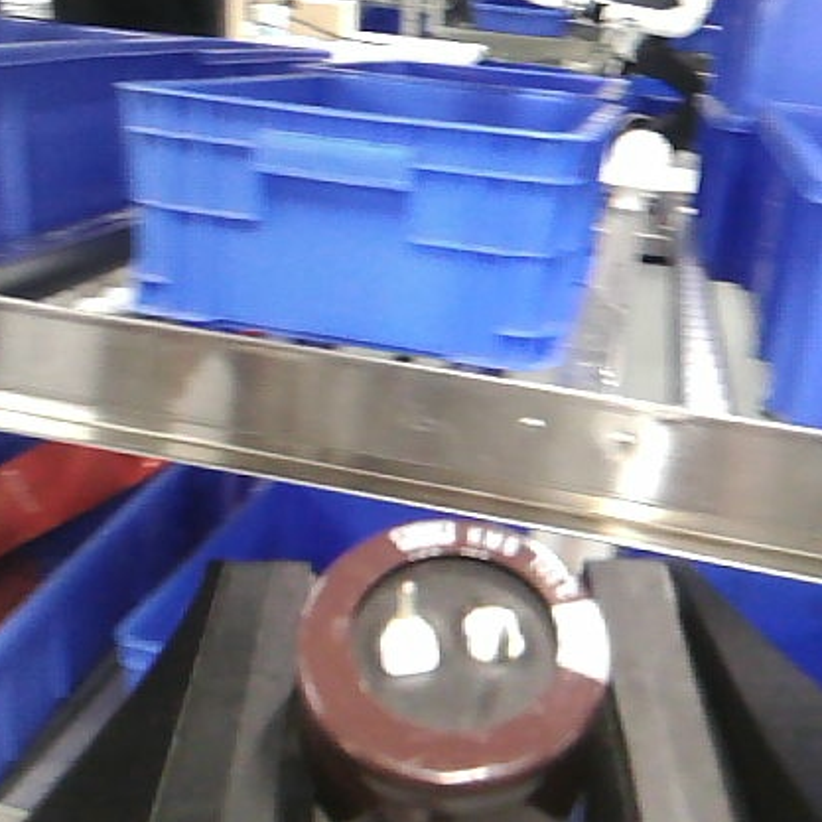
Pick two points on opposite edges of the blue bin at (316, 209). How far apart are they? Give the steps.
Real size ≈ 31.9 cm
Opposite edges: (132, 191), (591, 236)
Size in pixels = sqrt((591 - 132)^2 + (236 - 191)^2) = 461 px
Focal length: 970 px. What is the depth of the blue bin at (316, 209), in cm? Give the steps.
Distance = focal length * real size / size in pixels = 970 * 31.9 / 461 = 67.1 cm
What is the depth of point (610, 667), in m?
0.087
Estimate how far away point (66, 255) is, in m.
0.835
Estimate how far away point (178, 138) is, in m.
0.656
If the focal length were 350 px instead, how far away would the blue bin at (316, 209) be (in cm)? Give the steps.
Distance = focal length * real size / size in pixels = 350 * 31.9 / 461 = 24.2 cm
